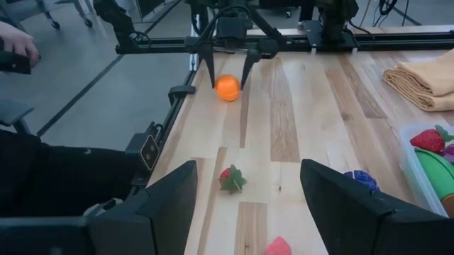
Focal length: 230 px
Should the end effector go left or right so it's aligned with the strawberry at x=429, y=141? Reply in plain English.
From what I can see, right.
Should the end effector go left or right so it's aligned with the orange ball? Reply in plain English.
From what I can see, left.
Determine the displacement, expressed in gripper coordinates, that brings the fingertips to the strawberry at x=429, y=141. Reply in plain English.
Shift 0.264 m right, 0.069 m down and 0.190 m forward.
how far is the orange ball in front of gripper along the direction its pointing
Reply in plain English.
Looks like 0.378 m.
